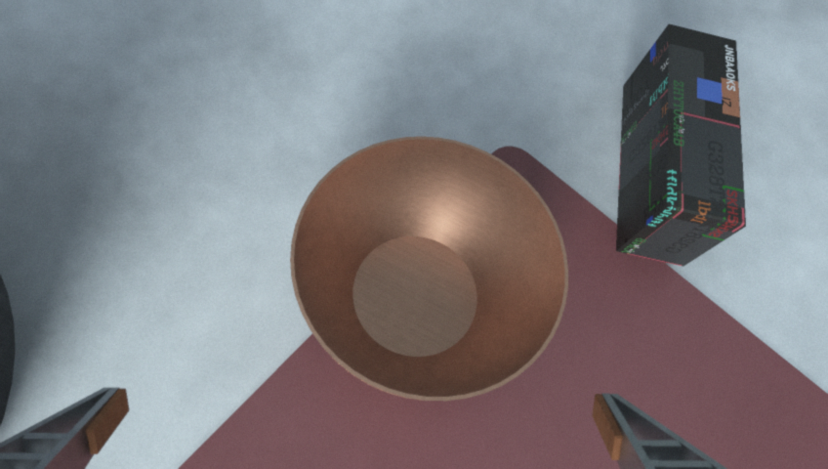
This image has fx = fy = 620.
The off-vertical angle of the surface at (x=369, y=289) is 90°.
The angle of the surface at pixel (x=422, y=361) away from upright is 40°.
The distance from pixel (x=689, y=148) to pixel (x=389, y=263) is 4.8 in.
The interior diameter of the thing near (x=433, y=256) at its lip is 3.5 in.
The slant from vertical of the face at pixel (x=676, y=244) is 0°.
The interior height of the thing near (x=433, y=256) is 1.5 in.
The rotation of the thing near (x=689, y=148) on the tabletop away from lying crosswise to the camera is 80°.
